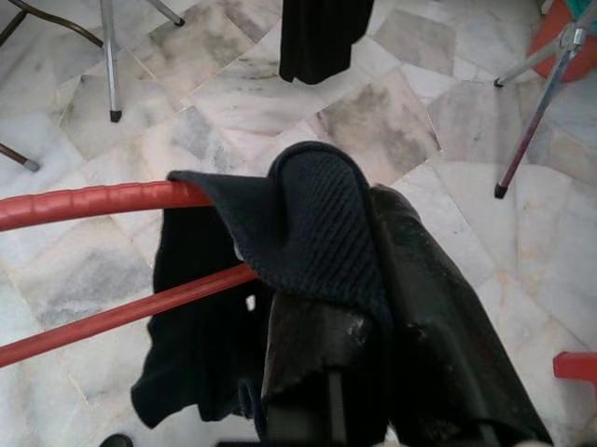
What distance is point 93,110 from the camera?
1.08 m

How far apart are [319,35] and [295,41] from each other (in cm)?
5.9

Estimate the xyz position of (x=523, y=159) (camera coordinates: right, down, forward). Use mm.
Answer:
(623, -161, 1036)

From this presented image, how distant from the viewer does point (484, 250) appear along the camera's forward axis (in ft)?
2.99

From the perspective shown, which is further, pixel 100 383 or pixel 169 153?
pixel 169 153

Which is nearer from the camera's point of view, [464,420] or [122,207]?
[464,420]

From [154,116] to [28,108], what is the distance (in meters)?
0.37

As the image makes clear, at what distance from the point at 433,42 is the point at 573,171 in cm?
59.0

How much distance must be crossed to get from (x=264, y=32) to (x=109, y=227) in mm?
802

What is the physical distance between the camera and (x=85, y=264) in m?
0.88

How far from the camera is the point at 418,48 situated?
48.30 inches

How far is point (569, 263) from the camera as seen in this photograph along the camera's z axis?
0.90m

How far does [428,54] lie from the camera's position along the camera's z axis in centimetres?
121.6

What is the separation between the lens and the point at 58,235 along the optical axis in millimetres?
911

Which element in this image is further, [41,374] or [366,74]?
[366,74]

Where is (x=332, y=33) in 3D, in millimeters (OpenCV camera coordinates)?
(83, -443, 905)

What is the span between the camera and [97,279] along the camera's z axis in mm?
863

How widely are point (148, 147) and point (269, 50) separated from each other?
502 mm

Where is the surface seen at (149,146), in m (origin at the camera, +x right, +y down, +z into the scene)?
(-0.405, -0.196, 1.029)

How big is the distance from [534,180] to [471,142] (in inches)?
7.57

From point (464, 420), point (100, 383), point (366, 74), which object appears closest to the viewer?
point (464, 420)

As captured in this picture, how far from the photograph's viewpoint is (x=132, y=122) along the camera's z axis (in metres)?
1.07

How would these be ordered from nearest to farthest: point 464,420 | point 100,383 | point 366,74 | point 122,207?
1. point 464,420
2. point 122,207
3. point 100,383
4. point 366,74
